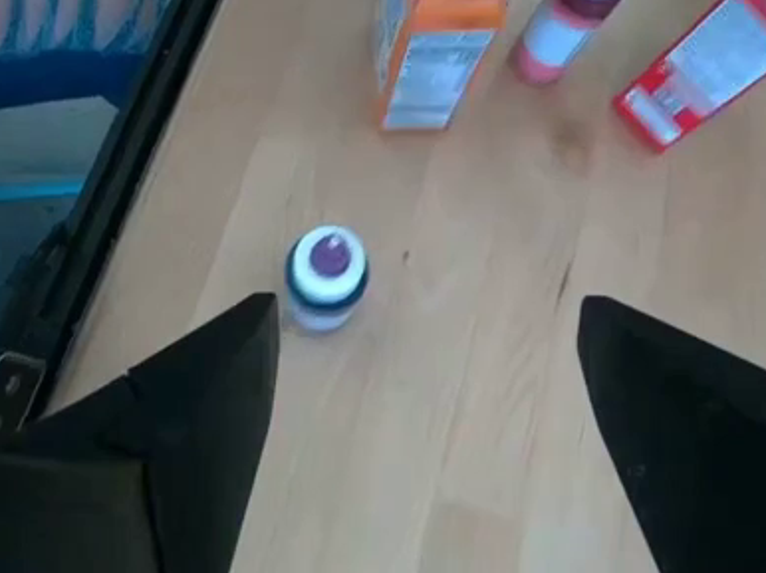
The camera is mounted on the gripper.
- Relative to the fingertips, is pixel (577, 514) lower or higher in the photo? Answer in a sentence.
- Pixel (577, 514) is lower in the photo.
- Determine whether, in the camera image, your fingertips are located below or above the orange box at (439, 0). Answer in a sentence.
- In the camera image, the fingertips are below the orange box at (439, 0).
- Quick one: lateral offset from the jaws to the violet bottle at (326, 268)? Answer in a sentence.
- Measured sideways from the fingers, the position of the violet bottle at (326, 268) is 3cm to the left.
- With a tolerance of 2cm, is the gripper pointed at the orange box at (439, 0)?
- No
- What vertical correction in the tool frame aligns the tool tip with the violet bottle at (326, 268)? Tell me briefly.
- Move the gripper 5cm down.
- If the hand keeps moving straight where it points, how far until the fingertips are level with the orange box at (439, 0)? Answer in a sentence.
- The approach-axis offset between the TCP and the orange box at (439, 0) is 17cm.
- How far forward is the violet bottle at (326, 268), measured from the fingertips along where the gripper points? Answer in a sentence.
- The forward offset of the violet bottle at (326, 268) from the gripper's fingertips along the tool axis is 12cm.
